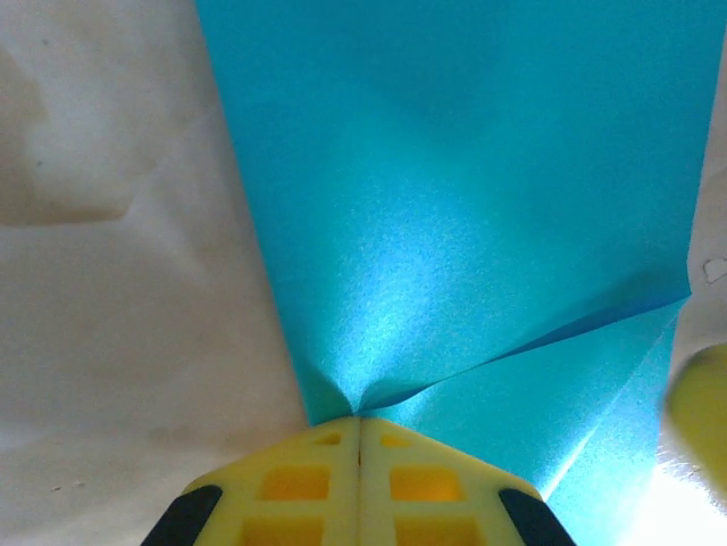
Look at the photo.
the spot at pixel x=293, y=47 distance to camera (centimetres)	6.3
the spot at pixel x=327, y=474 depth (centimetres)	7.0
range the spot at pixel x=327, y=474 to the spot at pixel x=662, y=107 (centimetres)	9.4
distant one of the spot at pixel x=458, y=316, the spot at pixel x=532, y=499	spot at pixel x=458, y=316
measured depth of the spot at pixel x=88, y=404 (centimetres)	7.2
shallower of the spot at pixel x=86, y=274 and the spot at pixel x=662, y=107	spot at pixel x=86, y=274
